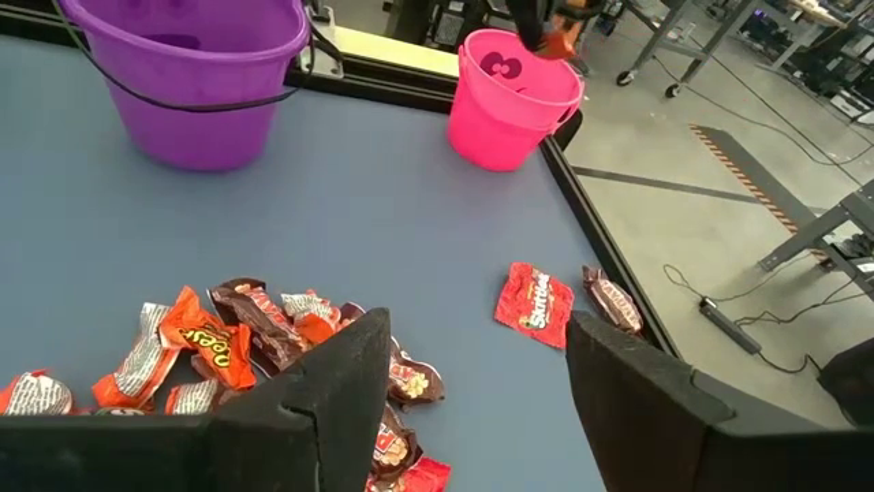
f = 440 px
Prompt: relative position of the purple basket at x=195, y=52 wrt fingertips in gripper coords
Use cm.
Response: left by 17.0 centimetres, then up by 7.5 centimetres, then forward by 21.4 centimetres

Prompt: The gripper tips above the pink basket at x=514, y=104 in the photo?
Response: no

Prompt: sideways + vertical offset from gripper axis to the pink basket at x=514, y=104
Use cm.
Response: right by 6.6 centimetres, then up by 3.5 centimetres

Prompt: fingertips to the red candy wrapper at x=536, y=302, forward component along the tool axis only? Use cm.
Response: 28.0 centimetres

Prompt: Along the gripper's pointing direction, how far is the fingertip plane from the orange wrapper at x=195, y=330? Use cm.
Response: 14.0 centimetres

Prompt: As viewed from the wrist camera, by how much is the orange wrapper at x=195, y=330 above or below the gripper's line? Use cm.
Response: down by 8.6 centimetres

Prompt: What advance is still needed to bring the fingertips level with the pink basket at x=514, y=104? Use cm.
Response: 39.1 centimetres

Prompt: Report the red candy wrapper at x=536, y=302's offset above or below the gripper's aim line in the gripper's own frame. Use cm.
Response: down by 13.9 centimetres

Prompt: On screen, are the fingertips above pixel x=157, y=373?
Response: yes

